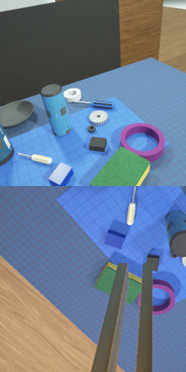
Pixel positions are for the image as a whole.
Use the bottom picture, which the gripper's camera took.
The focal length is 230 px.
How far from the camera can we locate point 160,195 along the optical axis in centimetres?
46.1

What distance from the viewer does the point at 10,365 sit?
7.468ft

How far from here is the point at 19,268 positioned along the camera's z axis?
2.110ft

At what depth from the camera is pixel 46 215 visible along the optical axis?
0.547 metres

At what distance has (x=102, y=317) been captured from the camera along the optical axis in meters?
0.686
